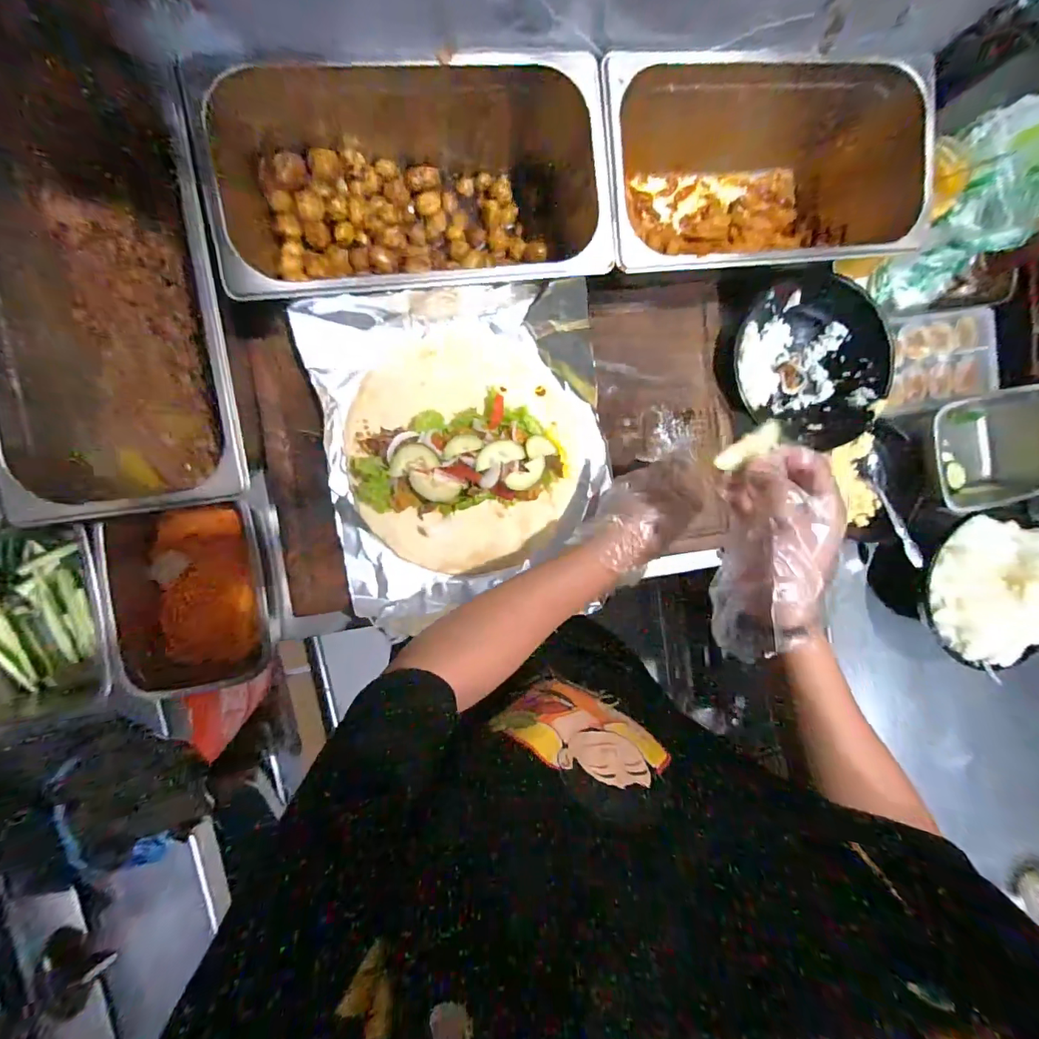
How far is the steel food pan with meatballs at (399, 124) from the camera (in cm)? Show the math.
Edges: (200, 185), (609, 157)
Real span ≈ 38.3 cm
Apparent span = sqrt((609 - 200)^2 + (185 - 157)^2) = 410 px
Focal length ≈ 470 px
Depth = focal length * real span / apparent span = 470 * 38.3 / 410 = 43.9 cm
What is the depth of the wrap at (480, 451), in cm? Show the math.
Edges: (463, 325), (462, 574)
Real span ≈ 25.1 cm
Apparent span = sqrt((463 - 462)^2 + (574 - 325)^2) = 249 px
Depth = focal length * real span / apparent span = 470 * 25.1 / 249 = 47.4 cm
